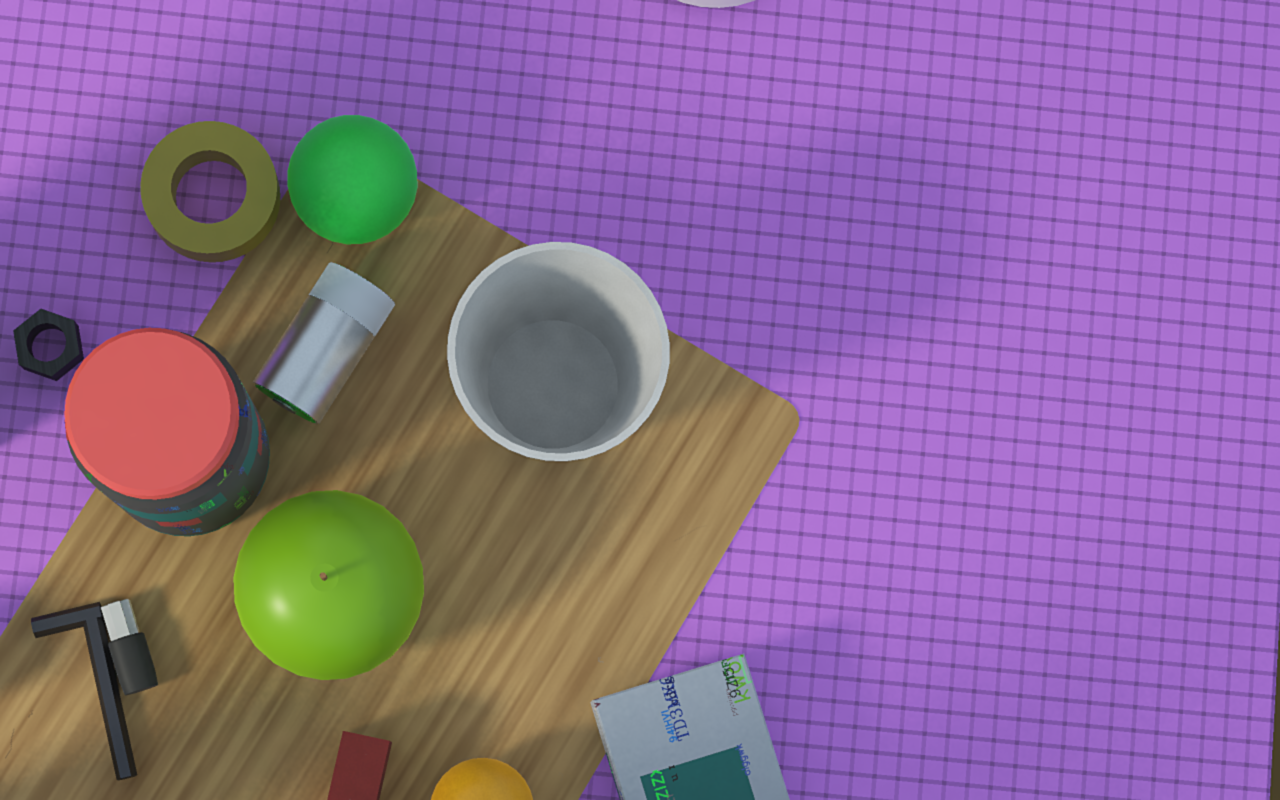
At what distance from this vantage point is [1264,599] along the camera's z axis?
111.4 cm

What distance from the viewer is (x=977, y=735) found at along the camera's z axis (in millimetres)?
1097

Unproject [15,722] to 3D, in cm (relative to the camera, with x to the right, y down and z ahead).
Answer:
(-26.1, 13.5, 107.2)

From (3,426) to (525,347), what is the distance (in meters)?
0.224

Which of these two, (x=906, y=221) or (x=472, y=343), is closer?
(x=472, y=343)

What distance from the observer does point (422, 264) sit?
1113mm

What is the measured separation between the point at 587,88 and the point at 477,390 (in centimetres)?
15.3

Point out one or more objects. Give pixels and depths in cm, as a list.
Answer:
- ball (352, 179): 106.1 cm

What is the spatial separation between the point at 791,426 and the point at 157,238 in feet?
0.936

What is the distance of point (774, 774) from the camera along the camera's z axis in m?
1.060

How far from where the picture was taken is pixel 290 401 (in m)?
1.067

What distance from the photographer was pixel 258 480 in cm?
106.7

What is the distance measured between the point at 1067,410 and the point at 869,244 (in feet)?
0.370

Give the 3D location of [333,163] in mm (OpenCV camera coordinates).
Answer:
(-127, -98, 1062)

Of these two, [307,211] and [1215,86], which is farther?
[1215,86]

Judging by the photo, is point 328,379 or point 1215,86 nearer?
point 328,379

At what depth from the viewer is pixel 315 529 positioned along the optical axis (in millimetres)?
1025

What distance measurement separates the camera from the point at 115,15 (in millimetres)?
1122
